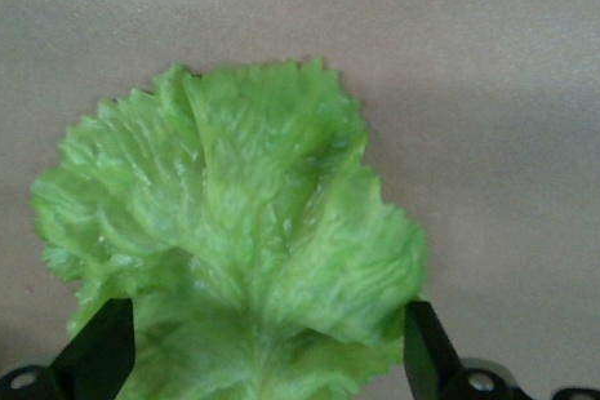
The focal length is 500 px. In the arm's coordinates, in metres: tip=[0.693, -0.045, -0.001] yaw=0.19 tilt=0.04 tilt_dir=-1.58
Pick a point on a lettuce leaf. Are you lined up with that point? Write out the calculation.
Lettuce leaf: pixel (231, 241)
Where the gripper would land: (273, 315)
Error right in the picture ≈ -0.010 m
Error up in the picture ≈ 0.031 m
Picture right, in the arm's axes = (cos(yaw), sin(yaw)) = (cos(0.19), sin(0.19)) = (0.982, 0.189)
Picture up, in the arm's axes = (-sin(yaw), cos(yaw)) = (-0.189, 0.982)
Move = error right · picture right + error up · picture up = -0.010 · (0.982, 0.189) + 0.031 · (-0.189, 0.982) = (-0.016, 0.029) m
Goal = tip + move = (0.693, -0.045) + (-0.016, 0.029) = (0.677, -0.016) m
Distance to move = √((-0.016)² + 0.029²) = 0.033 m
Lined up (within 0.02 m)? 0.033 ≥ 0.02, so no
